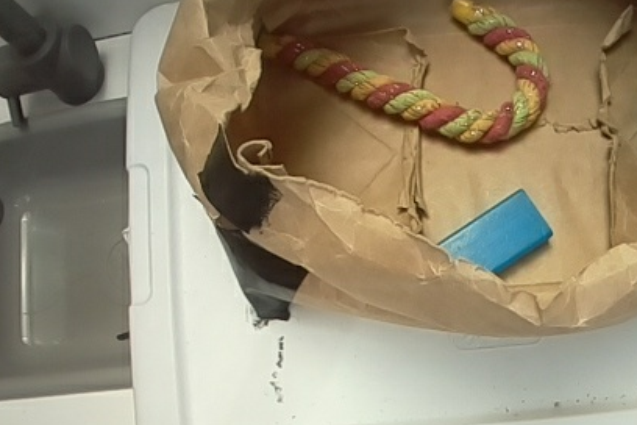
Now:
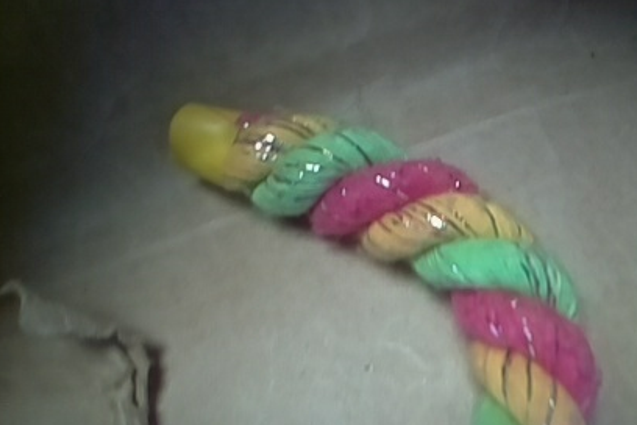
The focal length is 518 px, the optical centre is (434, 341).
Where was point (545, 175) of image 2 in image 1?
[555, 45]
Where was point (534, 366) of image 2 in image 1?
[532, 84]
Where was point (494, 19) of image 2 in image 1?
out of view
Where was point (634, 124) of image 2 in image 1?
[589, 38]
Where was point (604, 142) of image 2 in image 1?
[577, 41]
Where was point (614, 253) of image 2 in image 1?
[568, 72]
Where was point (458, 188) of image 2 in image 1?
[527, 38]
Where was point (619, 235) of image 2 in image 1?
[571, 68]
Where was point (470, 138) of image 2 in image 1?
[537, 28]
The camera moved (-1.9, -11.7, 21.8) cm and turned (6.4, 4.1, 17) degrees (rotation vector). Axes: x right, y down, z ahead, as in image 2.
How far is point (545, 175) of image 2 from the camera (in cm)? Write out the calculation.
In image 1: (555, 45)
Lens distortion: too large to triangulate
Depth ≈ 9.1 cm
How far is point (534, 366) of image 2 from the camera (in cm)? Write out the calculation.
In image 1: (532, 84)
Lens distortion: small
With the camera's turn undone = (532, 84) rotated by (-6.4, -4.1, -17) degrees = (424, 142)
Shift in y = 142 − 366 = -224 px
Pixels from centre = 142 − 341 = -199 px
Depth = (focal length × move down − pixels from centre × move ahead) ÷ shift = (518 × (-11.7) − (-199) × 21.8) ÷ (-224) = (-6060.6 − (-4338.2)) ÷ (-224) = -1722.4 ÷ (-224) = 7.7 cm
